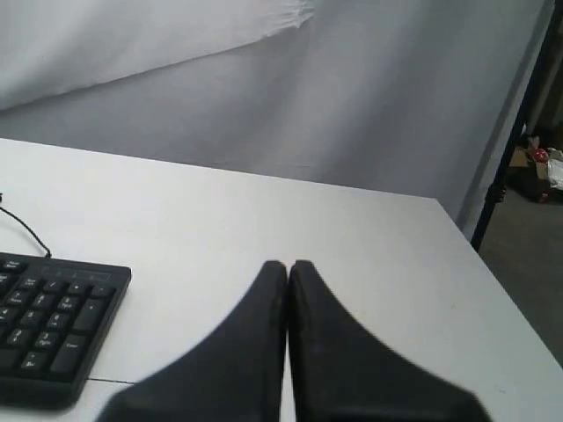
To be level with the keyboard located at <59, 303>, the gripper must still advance 19.8 cm.
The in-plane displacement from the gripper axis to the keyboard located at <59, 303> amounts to 17.6 cm left and 13.2 cm down.
